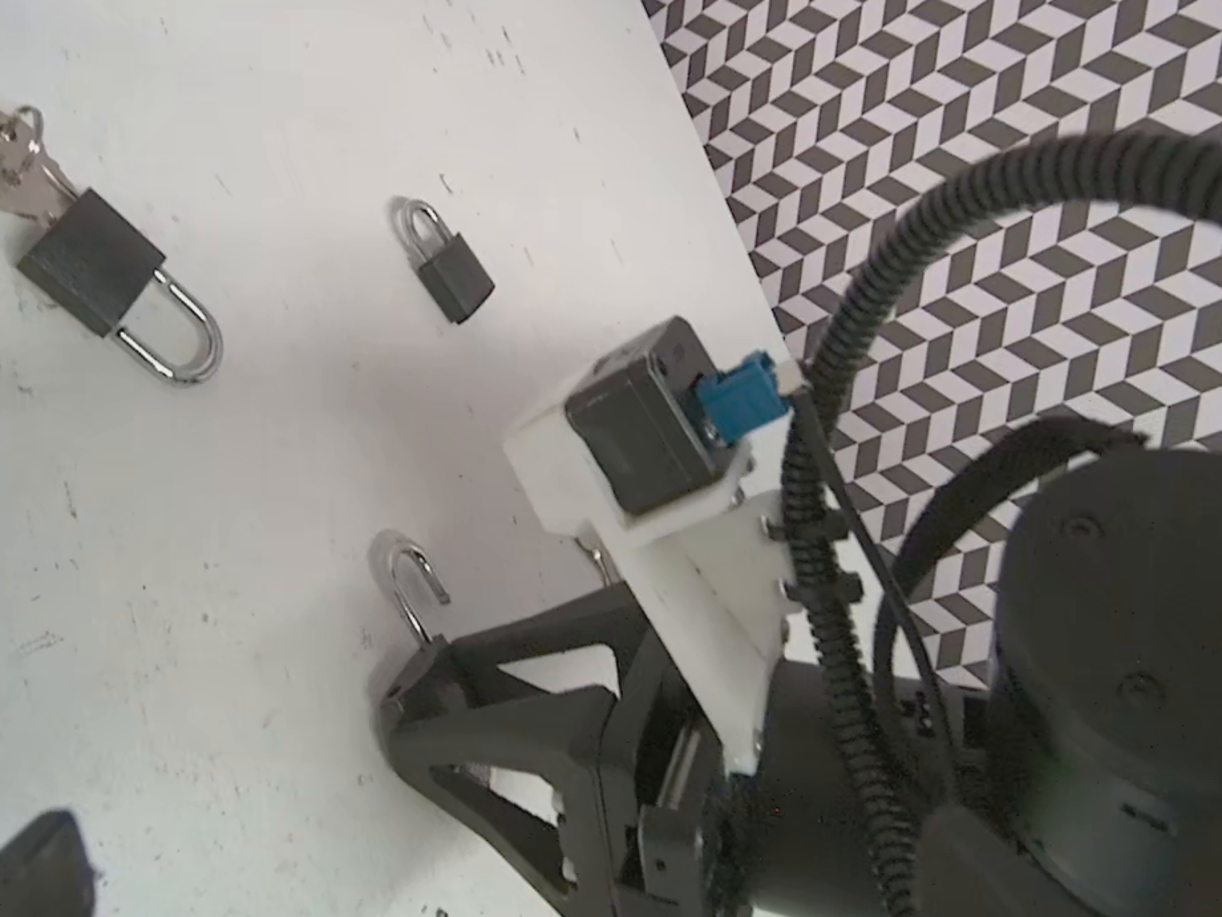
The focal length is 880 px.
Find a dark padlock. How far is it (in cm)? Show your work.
Pixel: (454, 281)
Edges: (402, 204), (478, 309)
Size in pixels = √((478 − 402)² + (309 − 204)²) = 130 px
Physical size ≈ 5.5 cm
Distance from the camera = focal length × physical size ÷ size in pixels = 880 × 5.5 ÷ 130 = 37.2 cm
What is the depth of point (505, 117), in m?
0.494
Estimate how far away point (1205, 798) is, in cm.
12.2
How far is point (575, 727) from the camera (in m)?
0.212
